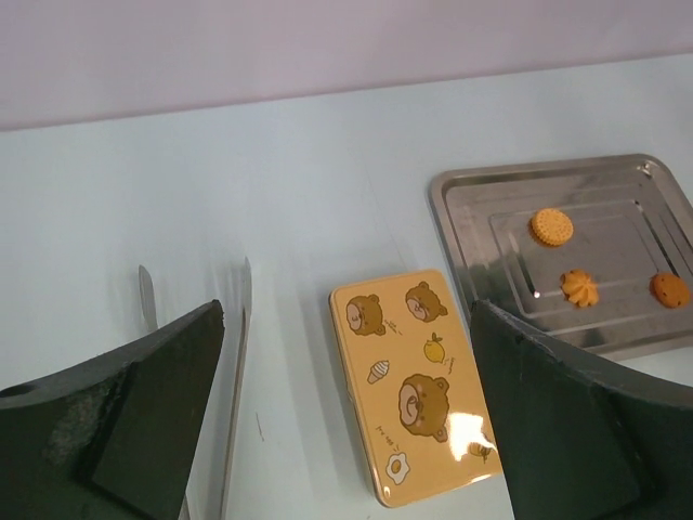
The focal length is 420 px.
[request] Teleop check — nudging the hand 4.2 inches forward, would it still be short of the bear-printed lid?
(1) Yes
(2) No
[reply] (2)
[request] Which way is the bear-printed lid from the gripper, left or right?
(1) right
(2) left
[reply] (1)
